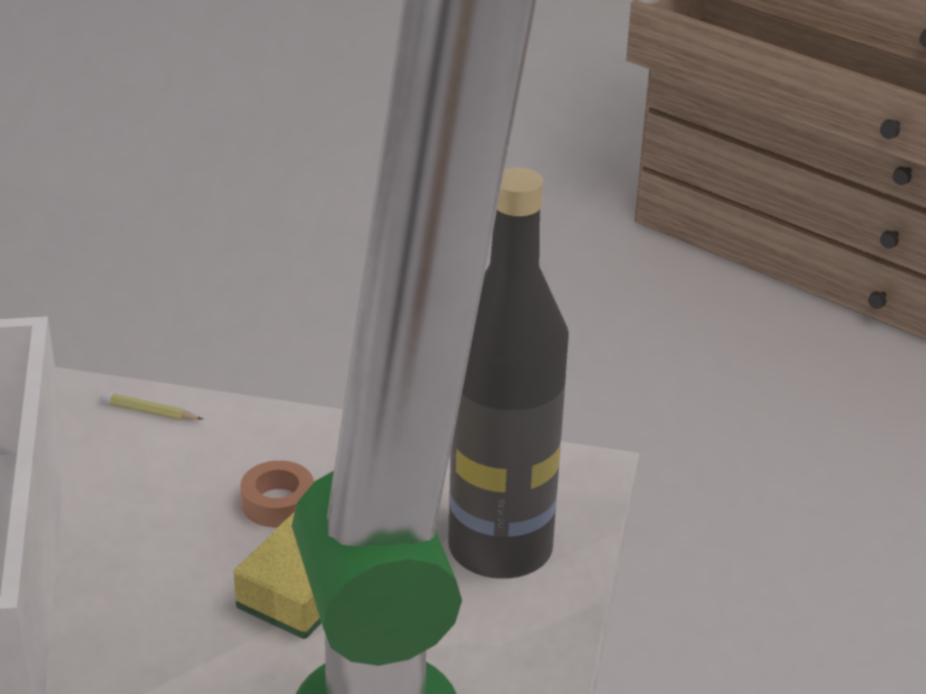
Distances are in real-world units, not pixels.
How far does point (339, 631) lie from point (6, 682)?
0.229m

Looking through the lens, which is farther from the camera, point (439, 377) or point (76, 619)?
point (76, 619)

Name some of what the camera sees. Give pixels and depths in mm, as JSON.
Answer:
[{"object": "pencil", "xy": [147, 407], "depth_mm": 1343}]

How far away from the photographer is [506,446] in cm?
113.6

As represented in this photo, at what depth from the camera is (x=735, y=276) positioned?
2.729 meters

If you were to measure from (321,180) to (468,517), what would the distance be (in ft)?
5.978

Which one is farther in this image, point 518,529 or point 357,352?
point 518,529

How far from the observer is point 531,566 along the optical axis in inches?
47.52

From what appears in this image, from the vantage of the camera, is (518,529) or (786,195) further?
(786,195)

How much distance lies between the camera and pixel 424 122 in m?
0.805

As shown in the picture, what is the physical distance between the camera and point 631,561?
2185 mm

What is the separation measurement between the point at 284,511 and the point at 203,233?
1.615m

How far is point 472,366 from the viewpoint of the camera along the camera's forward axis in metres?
1.110

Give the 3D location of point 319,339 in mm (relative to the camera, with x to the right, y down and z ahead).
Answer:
(-214, -11, 2563)

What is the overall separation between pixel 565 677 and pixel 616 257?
1.683 m

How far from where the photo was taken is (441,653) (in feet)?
3.760

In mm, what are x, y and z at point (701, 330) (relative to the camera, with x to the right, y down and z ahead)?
(362, -25, 2606)

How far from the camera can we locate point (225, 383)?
2.468 meters
